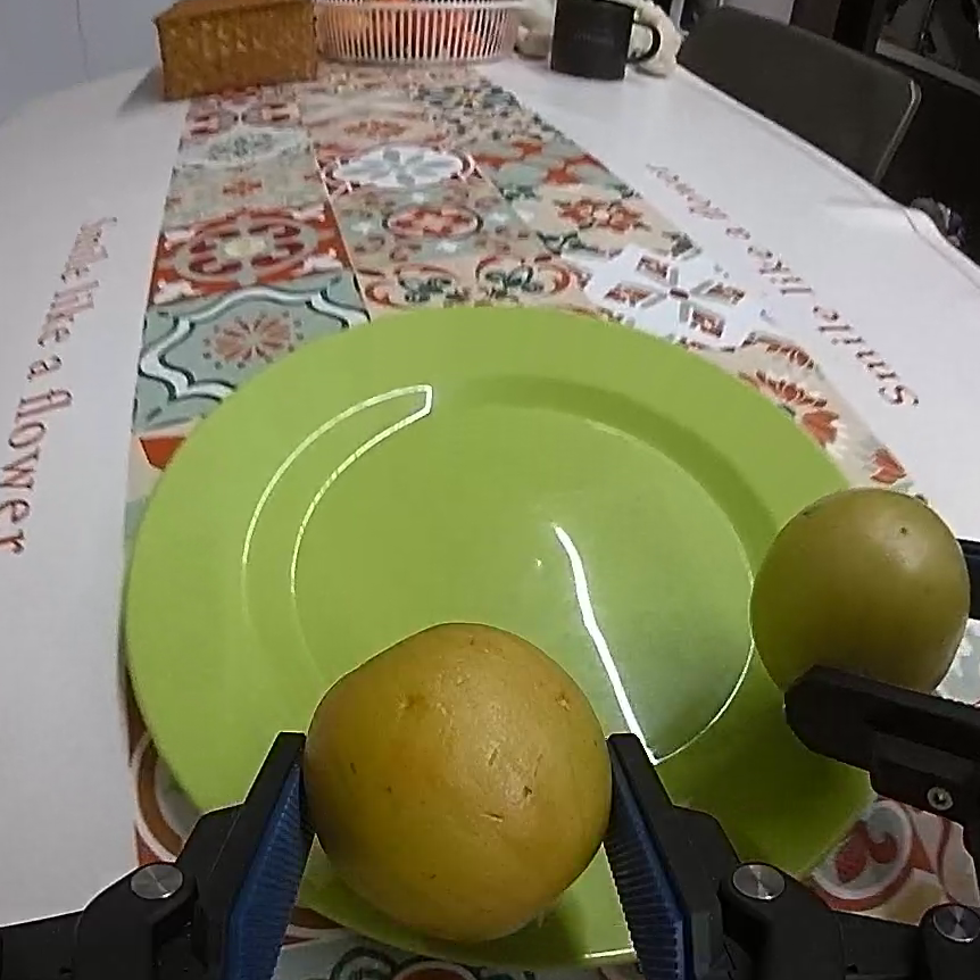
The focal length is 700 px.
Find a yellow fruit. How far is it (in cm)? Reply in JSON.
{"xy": [459, 783], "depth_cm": 9.1}
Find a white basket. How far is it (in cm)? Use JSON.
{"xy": [416, 22], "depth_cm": 55.9}
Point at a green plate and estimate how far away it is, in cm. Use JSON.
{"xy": [465, 482], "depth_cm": 21.6}
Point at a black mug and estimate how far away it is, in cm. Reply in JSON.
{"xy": [592, 35], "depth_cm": 56.5}
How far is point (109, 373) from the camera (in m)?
0.259
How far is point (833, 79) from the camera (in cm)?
52.2
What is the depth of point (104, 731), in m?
0.167
